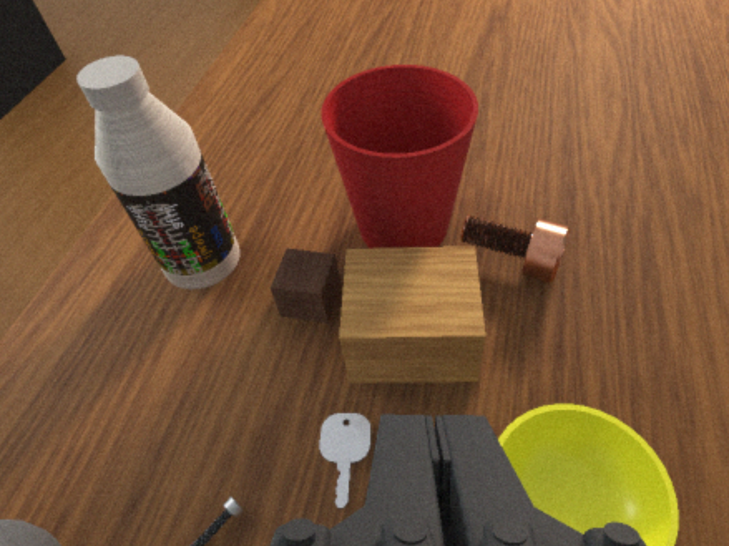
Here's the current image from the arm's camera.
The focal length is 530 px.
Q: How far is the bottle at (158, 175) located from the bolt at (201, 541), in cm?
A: 18.9cm
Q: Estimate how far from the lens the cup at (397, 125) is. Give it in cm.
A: 36.2cm
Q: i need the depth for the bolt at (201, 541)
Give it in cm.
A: 25.8cm
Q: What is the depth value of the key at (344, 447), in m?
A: 0.284m
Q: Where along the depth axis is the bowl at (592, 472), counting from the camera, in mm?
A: 263mm
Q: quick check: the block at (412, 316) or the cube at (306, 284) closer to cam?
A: The block
